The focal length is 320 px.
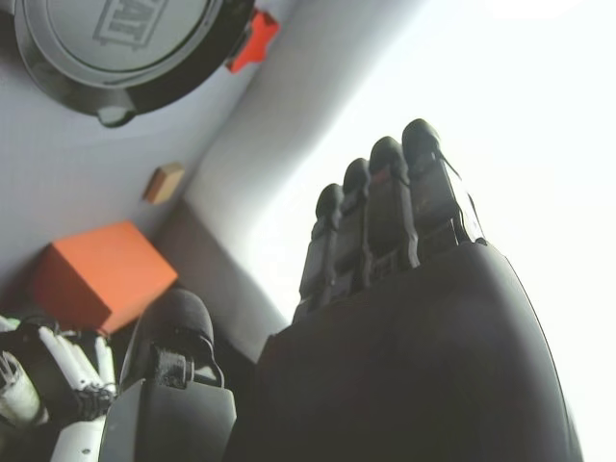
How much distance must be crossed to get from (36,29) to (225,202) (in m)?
0.311

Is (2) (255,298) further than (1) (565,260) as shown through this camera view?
Yes

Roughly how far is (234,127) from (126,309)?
0.255 m

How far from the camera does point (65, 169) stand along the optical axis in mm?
265

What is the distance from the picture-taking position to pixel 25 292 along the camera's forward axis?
1.209 ft

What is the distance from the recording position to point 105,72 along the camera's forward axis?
21.1 cm

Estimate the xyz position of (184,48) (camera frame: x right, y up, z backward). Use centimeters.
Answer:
(-11.3, 15.3, -24.5)

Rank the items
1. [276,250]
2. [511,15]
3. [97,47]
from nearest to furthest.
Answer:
[97,47] → [511,15] → [276,250]

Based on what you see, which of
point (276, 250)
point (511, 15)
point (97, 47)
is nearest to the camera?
point (97, 47)

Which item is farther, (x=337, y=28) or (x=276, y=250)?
(x=276, y=250)

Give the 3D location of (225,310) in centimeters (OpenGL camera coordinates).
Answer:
(-19.3, -12.0, -58.8)

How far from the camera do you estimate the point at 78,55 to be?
0.189 metres

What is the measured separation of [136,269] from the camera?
393mm

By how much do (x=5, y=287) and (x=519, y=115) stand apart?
564 mm

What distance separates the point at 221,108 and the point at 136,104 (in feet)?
0.463

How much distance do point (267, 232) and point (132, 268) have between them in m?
0.177

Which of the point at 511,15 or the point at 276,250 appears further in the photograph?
the point at 276,250

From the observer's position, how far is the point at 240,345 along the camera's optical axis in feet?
2.061

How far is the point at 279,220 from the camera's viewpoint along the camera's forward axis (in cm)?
45.5

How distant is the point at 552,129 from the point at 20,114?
434 millimetres

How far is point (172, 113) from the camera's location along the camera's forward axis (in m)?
0.310

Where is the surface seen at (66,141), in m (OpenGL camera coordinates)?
(-0.203, 0.080, -0.241)

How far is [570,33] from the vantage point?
0.272 meters
